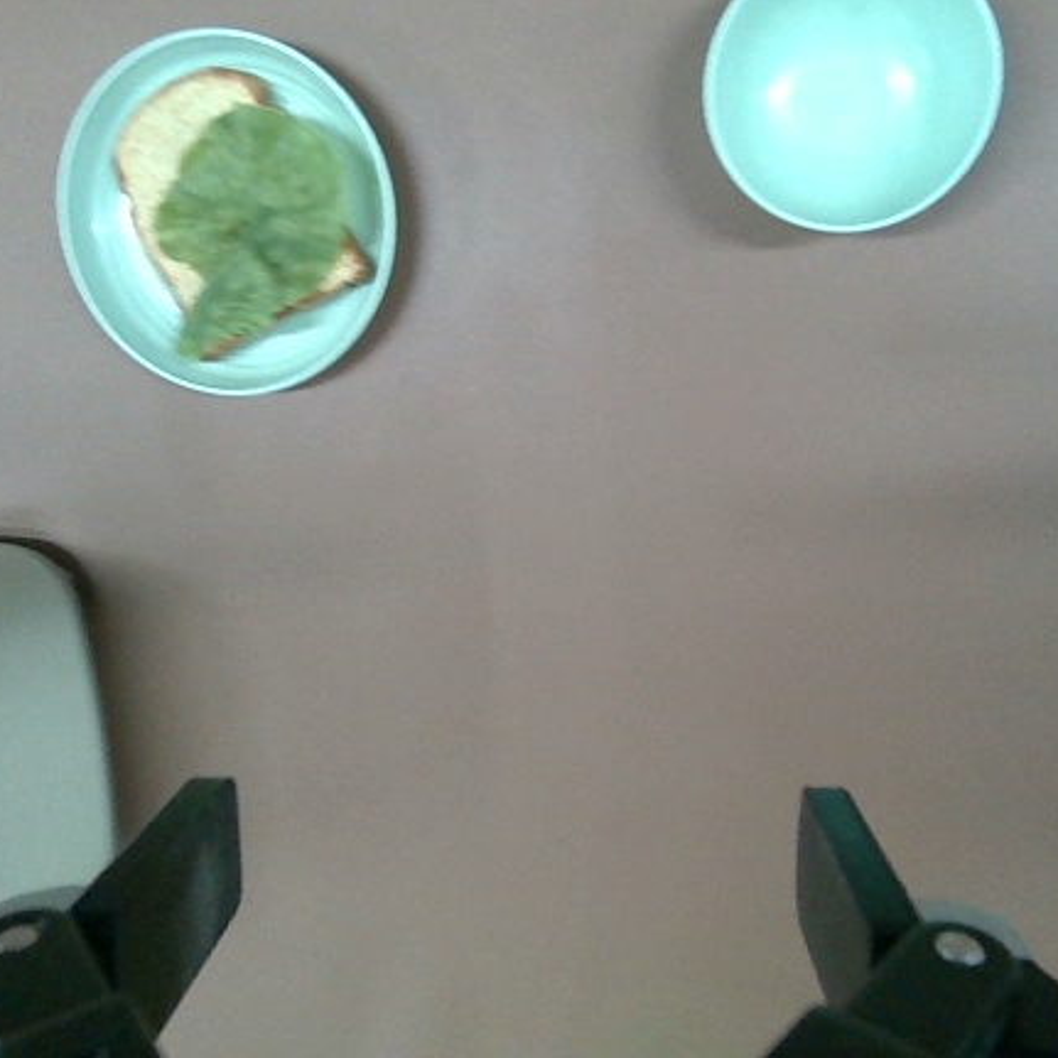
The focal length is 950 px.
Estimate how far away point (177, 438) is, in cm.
58.7
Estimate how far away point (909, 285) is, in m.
0.509
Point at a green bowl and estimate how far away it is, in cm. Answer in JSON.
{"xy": [853, 74], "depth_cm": 48.3}
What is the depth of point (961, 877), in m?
0.578
